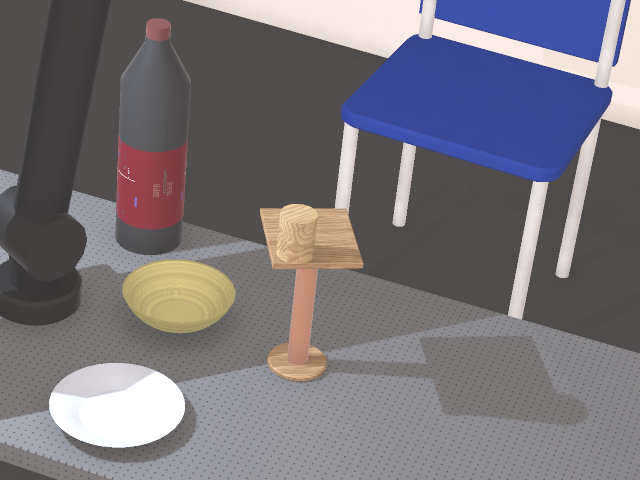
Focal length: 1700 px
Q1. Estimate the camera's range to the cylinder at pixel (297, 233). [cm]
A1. 187

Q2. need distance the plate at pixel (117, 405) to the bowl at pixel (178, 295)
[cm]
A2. 23

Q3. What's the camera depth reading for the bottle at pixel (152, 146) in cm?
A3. 212

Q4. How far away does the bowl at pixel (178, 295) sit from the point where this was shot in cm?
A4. 213

